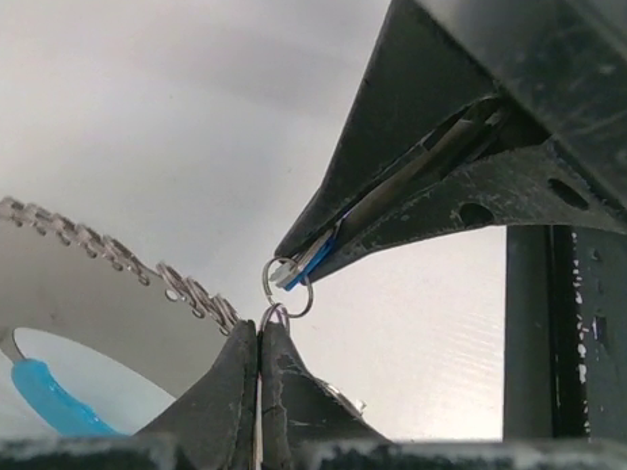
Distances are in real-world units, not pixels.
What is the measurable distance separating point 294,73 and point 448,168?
0.32 meters

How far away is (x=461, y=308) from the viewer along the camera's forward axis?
0.33m

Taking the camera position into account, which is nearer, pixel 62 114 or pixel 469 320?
pixel 469 320

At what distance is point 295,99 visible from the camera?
1.347 feet

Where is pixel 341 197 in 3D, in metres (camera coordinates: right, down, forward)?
(0.007, -0.010, 0.154)

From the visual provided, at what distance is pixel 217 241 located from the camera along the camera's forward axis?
321 millimetres

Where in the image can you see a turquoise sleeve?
(49,393)

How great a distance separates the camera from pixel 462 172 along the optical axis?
12.4 centimetres

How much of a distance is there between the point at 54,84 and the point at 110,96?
0.123 feet

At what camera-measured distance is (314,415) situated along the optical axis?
3.36 inches

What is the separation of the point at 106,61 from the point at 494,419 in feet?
1.09

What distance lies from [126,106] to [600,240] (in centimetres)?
31.1

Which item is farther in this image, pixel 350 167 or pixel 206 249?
pixel 206 249

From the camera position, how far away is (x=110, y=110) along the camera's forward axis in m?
0.37

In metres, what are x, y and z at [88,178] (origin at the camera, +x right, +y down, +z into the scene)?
(-0.131, -0.033, 0.332)

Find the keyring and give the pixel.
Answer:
(69, 230)

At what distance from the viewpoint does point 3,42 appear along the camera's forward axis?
0.39 meters

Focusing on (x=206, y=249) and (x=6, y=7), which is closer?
(x=206, y=249)

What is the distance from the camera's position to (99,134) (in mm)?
355
